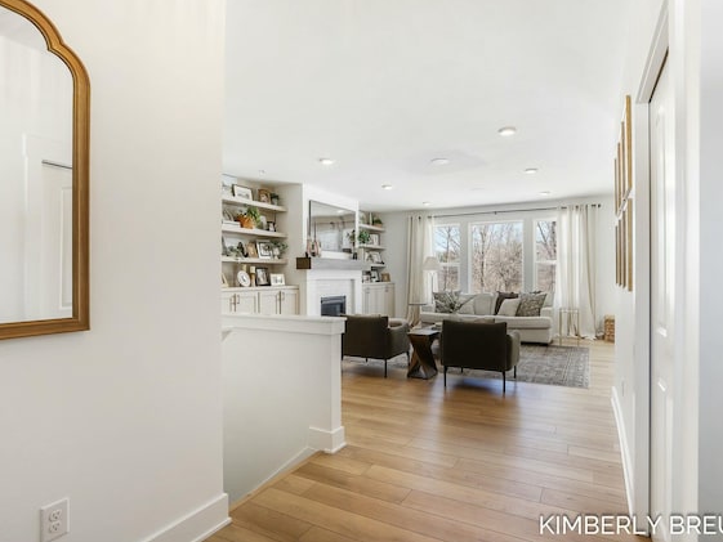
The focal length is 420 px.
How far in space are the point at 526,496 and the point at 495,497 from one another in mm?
166

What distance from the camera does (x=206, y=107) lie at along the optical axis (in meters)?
1.89

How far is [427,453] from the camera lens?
2.61 m

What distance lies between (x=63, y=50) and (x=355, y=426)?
8.83 ft

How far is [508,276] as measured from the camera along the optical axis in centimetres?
811

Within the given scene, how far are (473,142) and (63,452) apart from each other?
396 cm

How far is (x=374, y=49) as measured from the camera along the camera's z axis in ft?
8.18

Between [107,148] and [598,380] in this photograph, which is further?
[598,380]

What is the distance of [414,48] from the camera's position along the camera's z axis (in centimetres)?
246

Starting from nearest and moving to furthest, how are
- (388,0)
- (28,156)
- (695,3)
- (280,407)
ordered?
(695,3) < (28,156) < (388,0) < (280,407)

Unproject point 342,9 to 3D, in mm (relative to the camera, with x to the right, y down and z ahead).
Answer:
(-96, -1342, 2139)

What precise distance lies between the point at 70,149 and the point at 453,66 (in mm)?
2190

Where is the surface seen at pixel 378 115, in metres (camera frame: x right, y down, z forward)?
(0.15, -1.33, 3.54)

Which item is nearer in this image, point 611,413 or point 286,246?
point 611,413

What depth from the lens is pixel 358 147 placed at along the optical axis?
4467 millimetres

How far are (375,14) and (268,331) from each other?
6.86 feet

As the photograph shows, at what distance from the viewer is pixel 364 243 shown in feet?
27.3

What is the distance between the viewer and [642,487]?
1743 millimetres

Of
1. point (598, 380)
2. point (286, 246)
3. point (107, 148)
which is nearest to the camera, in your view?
point (107, 148)

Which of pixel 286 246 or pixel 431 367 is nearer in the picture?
pixel 431 367

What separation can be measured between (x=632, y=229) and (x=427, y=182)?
4.27 meters

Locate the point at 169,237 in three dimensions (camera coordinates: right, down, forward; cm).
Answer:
(-77, -14, 172)

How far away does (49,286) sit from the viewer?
53.1 inches
